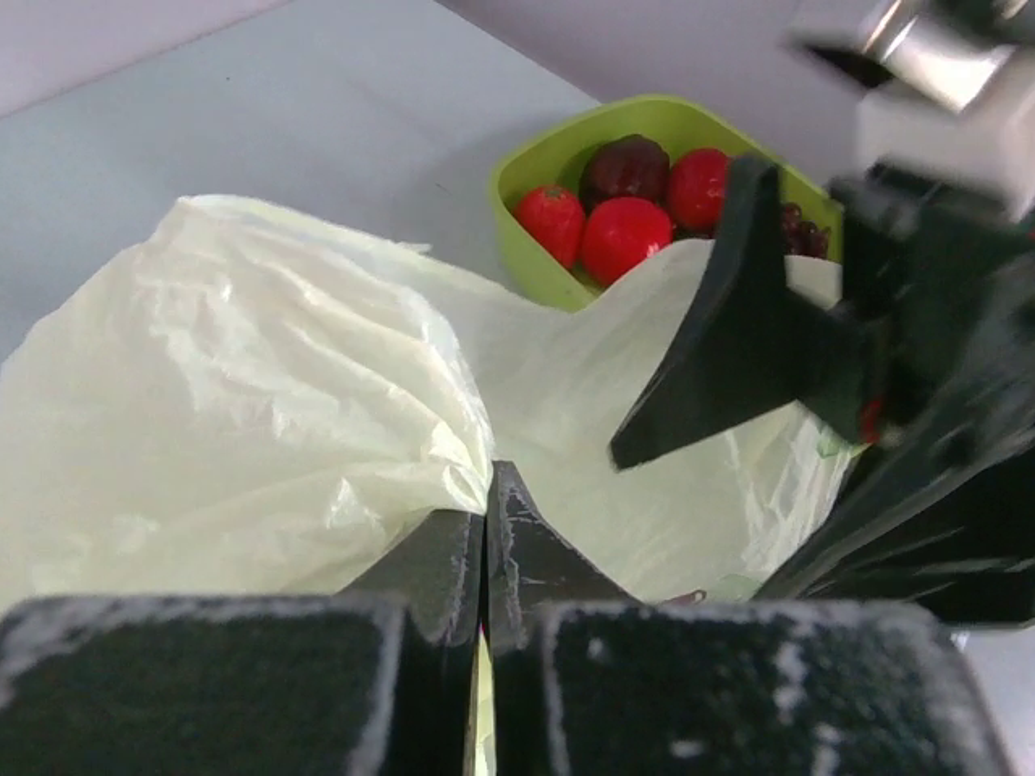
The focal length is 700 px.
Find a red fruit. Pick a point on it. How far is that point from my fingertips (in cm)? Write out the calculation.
Where the fingertips would meet: at (489, 478), depth: about 14.9 cm
Red fruit: at (550, 217), depth: about 57.0 cm
Forward = object depth - fingertip depth = 57.0 - 14.9 = 42.1 cm
Right of the fingertips: about 4.5 cm
Down from the fingertips: about -16.0 cm
Straight-line distance = sqrt(forward^2 + right^2 + down^2) = sqrt(42.1^2 + 4.5^2 + (-16.0)^2) = 45.3 cm
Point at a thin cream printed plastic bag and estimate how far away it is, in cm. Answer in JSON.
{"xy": [270, 395], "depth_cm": 14.2}
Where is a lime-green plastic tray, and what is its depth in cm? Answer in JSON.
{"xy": [670, 120], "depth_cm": 66.6}
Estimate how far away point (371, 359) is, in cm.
14.2
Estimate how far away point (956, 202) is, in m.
0.181
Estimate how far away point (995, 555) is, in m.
0.177
